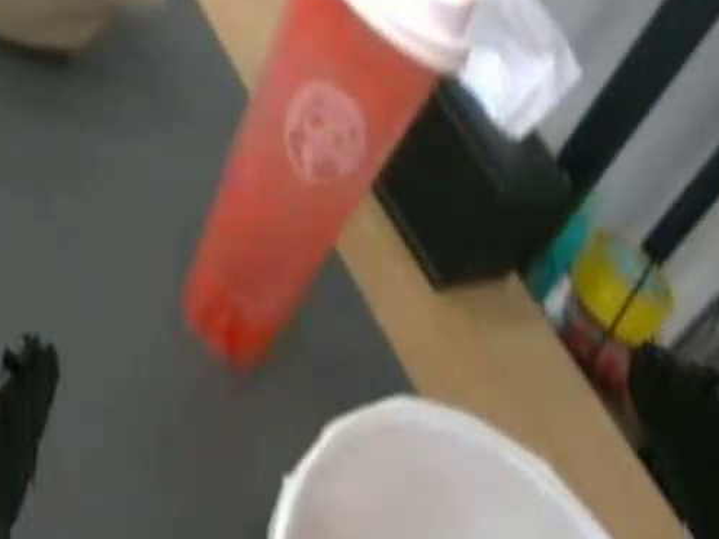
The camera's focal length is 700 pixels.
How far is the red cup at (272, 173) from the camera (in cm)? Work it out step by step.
Real size ≈ 16.8 cm
Edges: (186, 313), (365, 23)
Apparent size = √((365 − 186)² + (313 − 23)²) = 341 px
Depth = focal length × real size / apparent size = 700 × 16.8 / 341 = 34.5 cm
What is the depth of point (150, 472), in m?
0.357
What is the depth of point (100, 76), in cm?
51.1
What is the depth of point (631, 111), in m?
0.717
